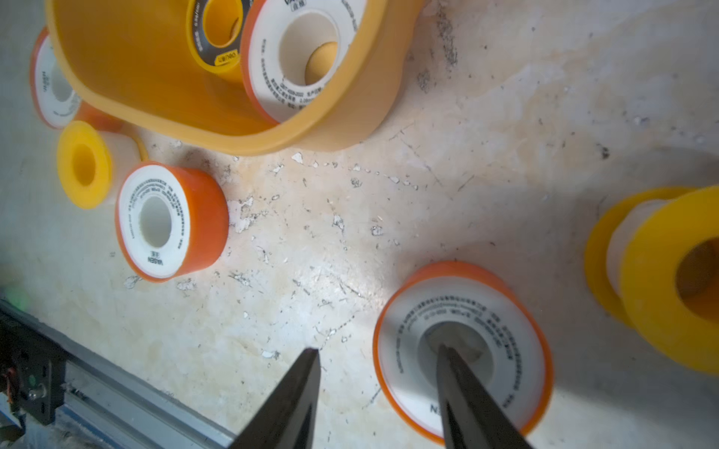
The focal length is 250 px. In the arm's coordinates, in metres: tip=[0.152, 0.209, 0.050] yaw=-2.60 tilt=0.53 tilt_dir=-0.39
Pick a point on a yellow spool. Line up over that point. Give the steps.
Yellow spool: pixel (657, 301)
Going straight down, the gripper lands at: (382, 340)
Gap right in the picture ≈ 0.091 m
Gap up in the picture ≈ 0.027 m
Picture right, in the arm's axes = (cos(yaw), sin(yaw)) = (cos(-2.60), sin(-2.60)) = (-0.857, -0.516)
Picture up, in the arm's axes = (-sin(yaw), cos(yaw)) = (0.516, -0.857)
Move = gap right × picture right + gap up × picture up = 0.091 × (-0.857, -0.516) + 0.027 × (0.516, -0.857) = (-0.064, -0.070) m
Target = tip + move = (0.152, 0.209) + (-0.064, -0.070) = (0.088, 0.139) m
Length of the move = √((-0.064)² + (-0.070)²) = 0.095 m
Lined up before moving (within 0.02 m)? 0.095 ≥ 0.02, so no
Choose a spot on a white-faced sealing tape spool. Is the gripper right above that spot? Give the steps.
White-faced sealing tape spool: pixel (288, 27)
Going straight down, the gripper lands at: (382, 340)
Gap right in the picture ≈ -0.048 m
Gap up in the picture ≈ 0.135 m
Picture right, in the arm's axes = (cos(yaw), sin(yaw)) = (cos(-2.60), sin(-2.60)) = (-0.857, -0.516)
Picture up, in the arm's axes = (-sin(yaw), cos(yaw)) = (0.516, -0.857)
Move = gap right × picture right + gap up × picture up = -0.048 × (-0.857, -0.516) + 0.135 × (0.516, -0.857) = (0.111, -0.091) m
Target = tip + move = (0.152, 0.209) + (0.111, -0.091) = (0.263, 0.118) m
Length of the move = √(0.111² + (-0.091)²) = 0.144 m
Lined up (within 0.02 m)? 0.144 ≥ 0.02, so no
